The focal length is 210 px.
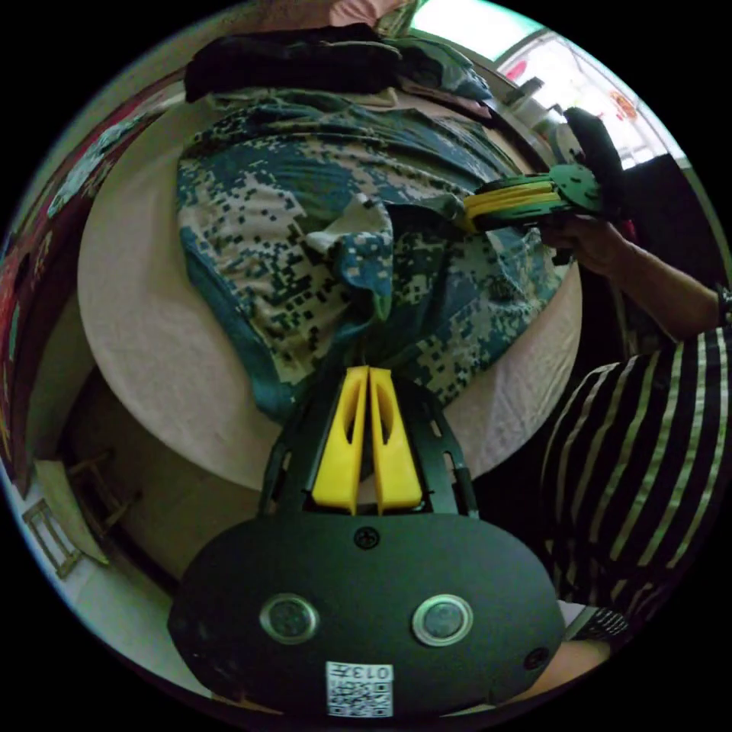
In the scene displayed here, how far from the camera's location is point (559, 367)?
0.302 meters

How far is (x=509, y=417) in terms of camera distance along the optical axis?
0.829 feet

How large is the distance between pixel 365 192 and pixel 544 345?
343mm

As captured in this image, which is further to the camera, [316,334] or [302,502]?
[316,334]

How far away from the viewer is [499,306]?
23.2 centimetres

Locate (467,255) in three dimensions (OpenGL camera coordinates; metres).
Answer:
(0.107, 0.130, -0.204)

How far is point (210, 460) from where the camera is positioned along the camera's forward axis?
0.147m

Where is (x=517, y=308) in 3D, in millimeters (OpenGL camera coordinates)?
(200, 88, -246)

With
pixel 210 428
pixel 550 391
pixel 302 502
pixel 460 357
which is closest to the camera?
pixel 302 502

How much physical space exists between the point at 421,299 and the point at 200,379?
0.207m

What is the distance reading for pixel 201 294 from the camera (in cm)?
14.3

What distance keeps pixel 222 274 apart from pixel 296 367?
0.105 meters

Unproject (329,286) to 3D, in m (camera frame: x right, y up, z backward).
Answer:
(-0.036, 0.076, -0.178)

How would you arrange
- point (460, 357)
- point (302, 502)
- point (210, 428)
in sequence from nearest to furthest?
point (302, 502)
point (210, 428)
point (460, 357)

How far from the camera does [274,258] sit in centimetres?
16.3

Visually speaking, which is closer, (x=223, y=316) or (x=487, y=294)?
(x=223, y=316)

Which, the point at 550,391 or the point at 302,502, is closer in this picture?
the point at 302,502

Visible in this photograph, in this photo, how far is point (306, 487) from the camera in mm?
63

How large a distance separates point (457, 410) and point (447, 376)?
0.047 metres

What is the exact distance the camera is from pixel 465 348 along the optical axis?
0.687ft

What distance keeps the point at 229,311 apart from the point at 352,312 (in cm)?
10.4

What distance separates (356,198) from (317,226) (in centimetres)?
4.9

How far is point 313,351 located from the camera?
0.172 meters
